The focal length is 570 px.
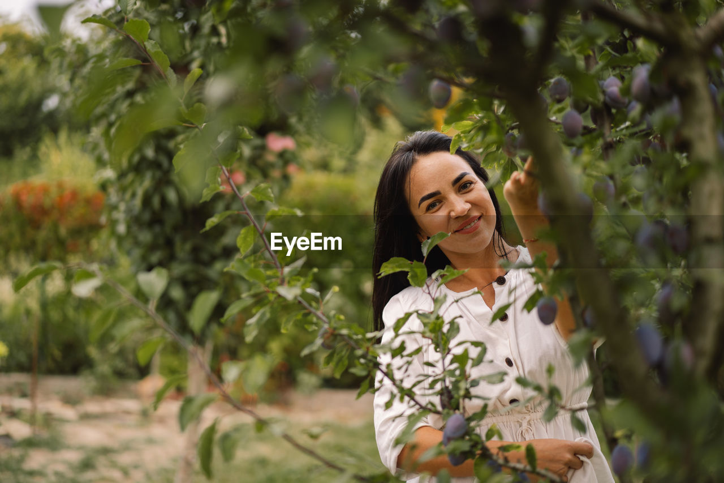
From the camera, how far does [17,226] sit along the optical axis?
5.10m

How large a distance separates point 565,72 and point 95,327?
0.62m

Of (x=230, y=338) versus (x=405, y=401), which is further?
(x=230, y=338)

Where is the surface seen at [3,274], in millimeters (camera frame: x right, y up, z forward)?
(-3664, -335, 5859)

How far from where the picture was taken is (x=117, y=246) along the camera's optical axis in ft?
9.53

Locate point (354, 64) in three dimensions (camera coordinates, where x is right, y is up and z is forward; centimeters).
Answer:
(0, 12, 40)

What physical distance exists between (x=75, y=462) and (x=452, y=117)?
14.0 feet

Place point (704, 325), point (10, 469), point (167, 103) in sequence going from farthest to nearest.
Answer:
1. point (10, 469)
2. point (704, 325)
3. point (167, 103)

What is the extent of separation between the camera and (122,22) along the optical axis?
7.04 feet

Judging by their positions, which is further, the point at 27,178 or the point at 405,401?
the point at 27,178

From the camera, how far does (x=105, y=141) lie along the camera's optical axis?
6.91 feet

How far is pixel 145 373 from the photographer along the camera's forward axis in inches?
283

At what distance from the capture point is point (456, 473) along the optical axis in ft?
3.69

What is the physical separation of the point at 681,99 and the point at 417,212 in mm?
932

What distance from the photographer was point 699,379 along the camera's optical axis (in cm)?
40

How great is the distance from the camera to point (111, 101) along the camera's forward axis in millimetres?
2455

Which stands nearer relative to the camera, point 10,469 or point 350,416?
point 10,469

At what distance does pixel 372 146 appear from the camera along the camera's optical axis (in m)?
8.48

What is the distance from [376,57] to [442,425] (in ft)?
3.12

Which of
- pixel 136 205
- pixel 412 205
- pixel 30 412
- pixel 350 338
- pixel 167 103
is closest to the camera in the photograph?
pixel 167 103

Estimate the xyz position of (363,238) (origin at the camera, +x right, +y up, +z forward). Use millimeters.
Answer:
(14, 28, 5684)

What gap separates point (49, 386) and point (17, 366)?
65cm

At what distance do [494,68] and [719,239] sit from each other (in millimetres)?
228
